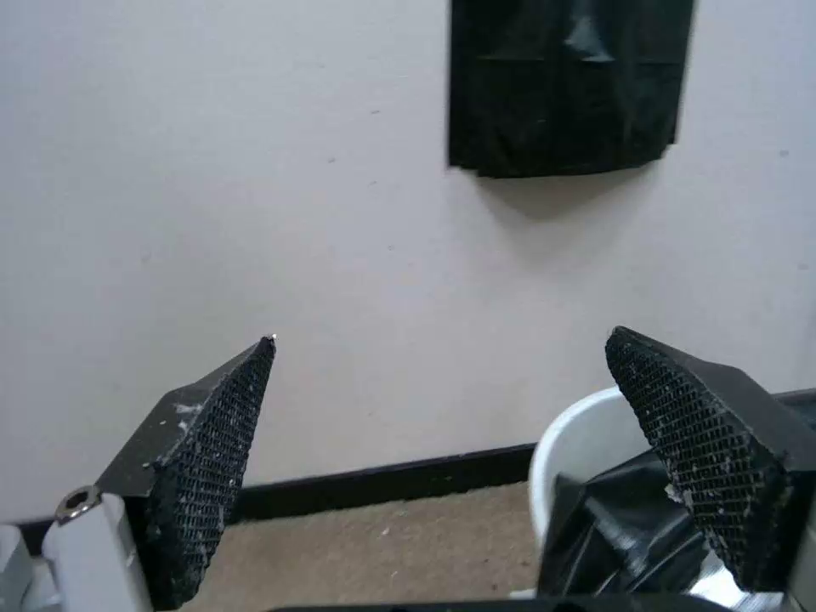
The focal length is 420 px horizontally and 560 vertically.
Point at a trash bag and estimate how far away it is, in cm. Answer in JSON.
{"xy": [565, 86], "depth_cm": 47.5}
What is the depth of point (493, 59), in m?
0.490
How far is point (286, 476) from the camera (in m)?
0.665
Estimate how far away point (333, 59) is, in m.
0.505
